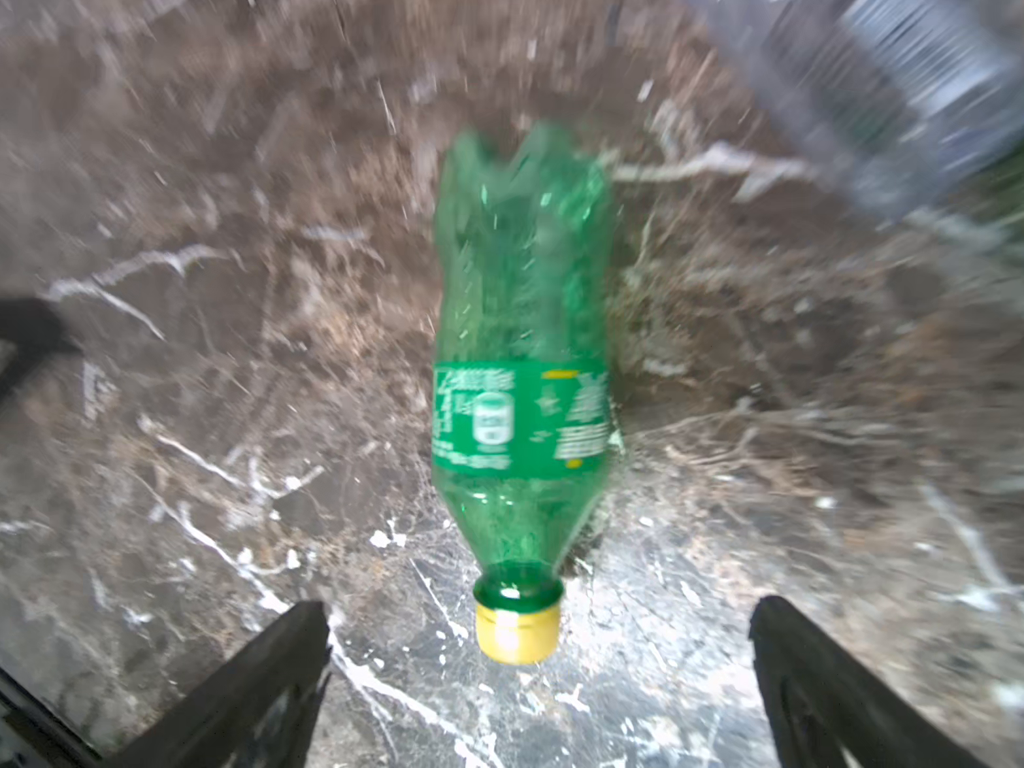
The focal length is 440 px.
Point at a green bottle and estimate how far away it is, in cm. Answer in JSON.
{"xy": [521, 406], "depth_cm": 12.6}
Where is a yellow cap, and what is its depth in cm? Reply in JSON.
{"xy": [516, 638], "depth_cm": 14.1}
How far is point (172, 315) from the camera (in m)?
0.28
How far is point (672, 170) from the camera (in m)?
0.17
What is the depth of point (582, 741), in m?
0.18
